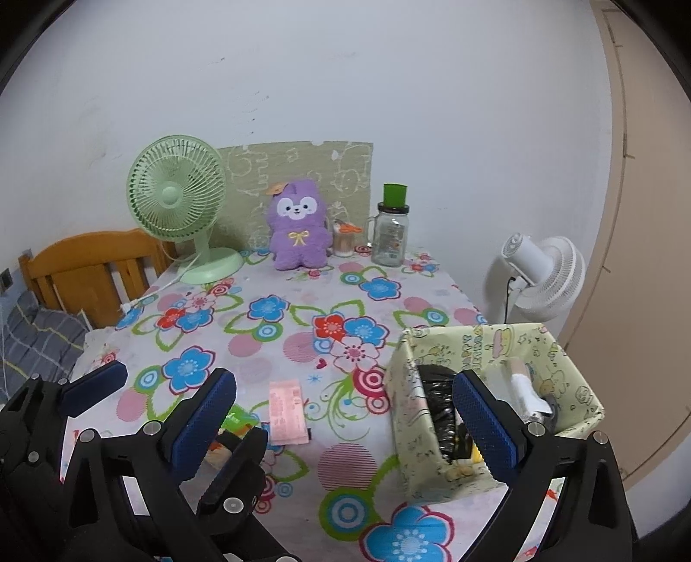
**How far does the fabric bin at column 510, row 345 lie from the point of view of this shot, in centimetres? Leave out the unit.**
27.0

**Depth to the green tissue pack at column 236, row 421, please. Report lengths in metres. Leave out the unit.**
0.254

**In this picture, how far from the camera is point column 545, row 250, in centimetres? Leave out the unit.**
64.0

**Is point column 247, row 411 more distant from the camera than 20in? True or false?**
false

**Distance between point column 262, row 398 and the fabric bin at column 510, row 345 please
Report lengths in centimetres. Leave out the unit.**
30.5

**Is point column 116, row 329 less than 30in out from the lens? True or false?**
true

